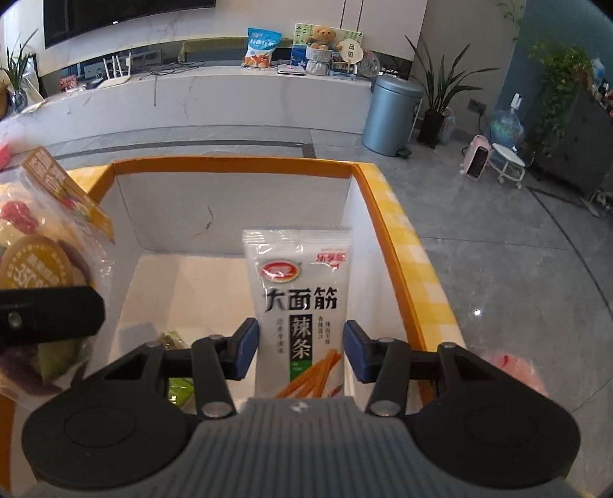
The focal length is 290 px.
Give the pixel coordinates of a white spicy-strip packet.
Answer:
(303, 291)

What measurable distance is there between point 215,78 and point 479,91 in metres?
1.729

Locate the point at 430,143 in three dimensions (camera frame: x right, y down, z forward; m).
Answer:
(0.791, -0.716, 1.546)

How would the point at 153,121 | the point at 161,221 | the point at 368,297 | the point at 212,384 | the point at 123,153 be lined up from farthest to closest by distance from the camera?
the point at 153,121, the point at 123,153, the point at 161,221, the point at 368,297, the point at 212,384

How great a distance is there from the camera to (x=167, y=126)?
1.361 meters

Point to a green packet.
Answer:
[180,387]

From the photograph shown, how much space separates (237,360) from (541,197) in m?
2.220

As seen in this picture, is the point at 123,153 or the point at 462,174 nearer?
the point at 123,153

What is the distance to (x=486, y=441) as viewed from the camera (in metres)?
0.043

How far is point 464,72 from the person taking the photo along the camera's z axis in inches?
53.47

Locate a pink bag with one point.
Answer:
(513, 368)

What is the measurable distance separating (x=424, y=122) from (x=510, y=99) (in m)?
0.873

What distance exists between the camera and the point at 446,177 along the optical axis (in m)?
1.312

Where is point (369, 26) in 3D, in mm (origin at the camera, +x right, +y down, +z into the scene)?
(388, -1334, 1210)

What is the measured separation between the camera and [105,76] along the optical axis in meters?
1.189

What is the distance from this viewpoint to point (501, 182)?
1416mm

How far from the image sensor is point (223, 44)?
1.263m

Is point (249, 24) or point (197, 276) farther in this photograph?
point (249, 24)

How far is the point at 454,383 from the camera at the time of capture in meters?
0.063

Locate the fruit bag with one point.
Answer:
[38,230]

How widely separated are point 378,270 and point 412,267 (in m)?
0.024
